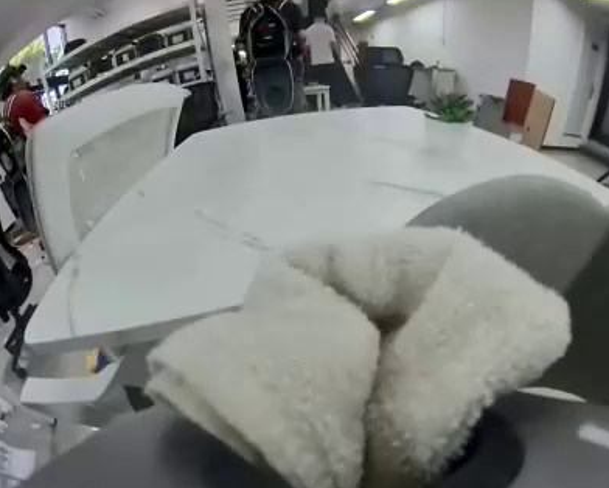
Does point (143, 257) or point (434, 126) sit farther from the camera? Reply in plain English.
I'd go with point (434, 126).
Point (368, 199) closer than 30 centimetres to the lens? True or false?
True
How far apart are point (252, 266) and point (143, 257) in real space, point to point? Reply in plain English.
About 10.7 centimetres apart.
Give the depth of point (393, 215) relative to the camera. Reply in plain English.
Roughly 17.4 centimetres.
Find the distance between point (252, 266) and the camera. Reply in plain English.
I'd estimate 15.1 centimetres.
